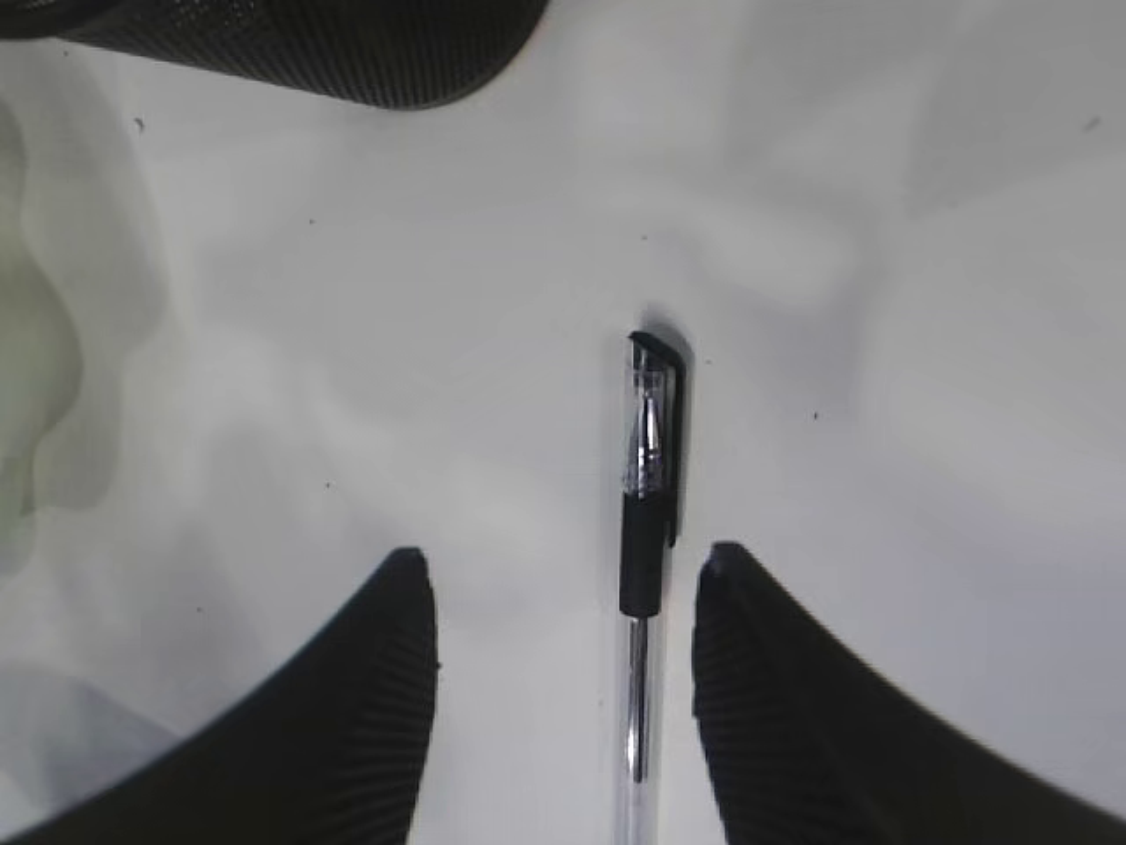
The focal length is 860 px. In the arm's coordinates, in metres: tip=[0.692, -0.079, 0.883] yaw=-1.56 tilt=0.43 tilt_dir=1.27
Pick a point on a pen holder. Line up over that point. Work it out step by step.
Pen holder: at (393, 53)
Where the gripper would land: (704, 394)
Gap right in the picture ~ -0.058 m
Gap up in the picture ~ 0.073 m
Picture right, in the arm's axes = (cos(yaw), sin(yaw)) = (cos(-1.56), sin(-1.56)) = (0.011, -1.000)
Picture up, in the arm's axes = (-sin(yaw), cos(yaw)) = (1.000, 0.011)
Move = gap right * picture right + gap up * picture up = -0.058 * (0.011, -1.000) + 0.073 * (1.000, 0.011) = (0.072, 0.059) m
Goal = tip + move = (0.692, -0.079) + (0.072, 0.059) = (0.764, -0.020) m
Distance to move = sqrt(0.072**2 + 0.059**2) = 0.093 m
Lined up already (within 0.02 m)? 0.093 >= 0.02, so no
